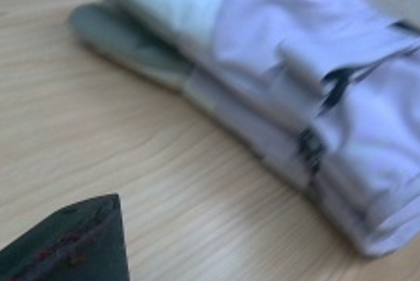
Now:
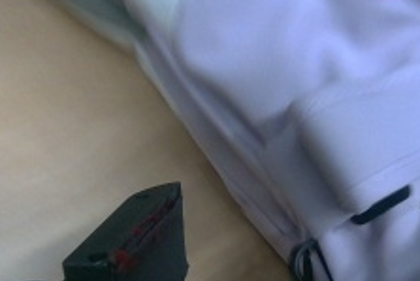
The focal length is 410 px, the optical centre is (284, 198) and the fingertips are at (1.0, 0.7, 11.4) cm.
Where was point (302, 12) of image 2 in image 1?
[276, 22]
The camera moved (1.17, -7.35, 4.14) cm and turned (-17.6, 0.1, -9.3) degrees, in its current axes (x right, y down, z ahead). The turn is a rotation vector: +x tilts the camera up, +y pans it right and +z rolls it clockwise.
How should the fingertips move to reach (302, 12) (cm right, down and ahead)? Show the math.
In image 1: (276, 22)
Lens distortion: small
With the camera's turn undone = (276, 22) rotated by (17.6, -0.1, 9.3) degrees = (320, -154)
Shift in y = -154 - 12 = -166 px
Pixels from centre = -154 - 198 = -352 px
Depth = (focal length * move down - pixels from centre * move ahead) / shift = (410 * (-7.35) - (-352) * 4.14) / (-166) = (-3013.5 - (-1457.28)) / (-166) = -1556.22 / (-166) = 9.4 cm
Right of the camera = (x - centre x) * depth / focal length = (302 - 284) * 9.4 / 410 = 0.4 cm
Down from the camera = (y - centre y) * depth / focal length = (12 - 198) * 9.4 / 410 = -4.3 cm
From the fingertips = (right, down, depth) - fingertips = (0.4, -4.3, 9.4) - (1.0, 0.7, 11.4) = (-0.6, -5.0, -2.0) cm
Between the fingers? no
